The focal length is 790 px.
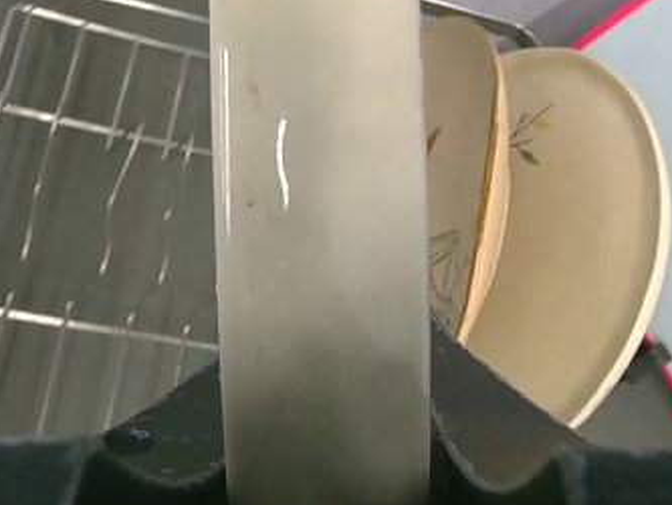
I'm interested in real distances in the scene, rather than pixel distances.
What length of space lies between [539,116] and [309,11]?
30.8 cm

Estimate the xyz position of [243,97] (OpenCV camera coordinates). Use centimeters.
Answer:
(-0.8, -1.4, 7.1)

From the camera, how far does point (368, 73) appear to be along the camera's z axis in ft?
0.232

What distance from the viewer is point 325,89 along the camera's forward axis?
0.230 ft

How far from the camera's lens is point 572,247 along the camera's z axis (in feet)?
1.063

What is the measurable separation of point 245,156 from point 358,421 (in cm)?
2.6

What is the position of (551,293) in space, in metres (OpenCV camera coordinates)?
(0.087, 0.016, 0.317)

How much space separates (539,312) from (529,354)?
18 millimetres

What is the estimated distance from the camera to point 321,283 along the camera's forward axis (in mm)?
71

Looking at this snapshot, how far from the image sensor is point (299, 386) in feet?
0.237

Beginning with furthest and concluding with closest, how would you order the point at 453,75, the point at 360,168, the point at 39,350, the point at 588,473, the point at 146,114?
1. the point at 146,114
2. the point at 39,350
3. the point at 453,75
4. the point at 360,168
5. the point at 588,473

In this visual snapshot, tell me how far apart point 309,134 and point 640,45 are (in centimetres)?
41.6

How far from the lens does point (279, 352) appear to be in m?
0.072

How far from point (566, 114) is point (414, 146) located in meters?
0.298

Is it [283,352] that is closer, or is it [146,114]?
[283,352]

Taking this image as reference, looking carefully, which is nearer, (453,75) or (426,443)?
(426,443)

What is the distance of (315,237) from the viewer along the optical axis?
0.231 feet

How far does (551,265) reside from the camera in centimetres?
32.3

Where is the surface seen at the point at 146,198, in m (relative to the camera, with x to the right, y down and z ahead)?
(-0.108, -0.031, 0.457)

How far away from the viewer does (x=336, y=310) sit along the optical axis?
0.071 metres

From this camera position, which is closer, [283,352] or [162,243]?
[283,352]

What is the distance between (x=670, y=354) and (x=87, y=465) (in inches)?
20.23

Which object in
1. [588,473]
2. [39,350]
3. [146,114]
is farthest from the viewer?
[146,114]
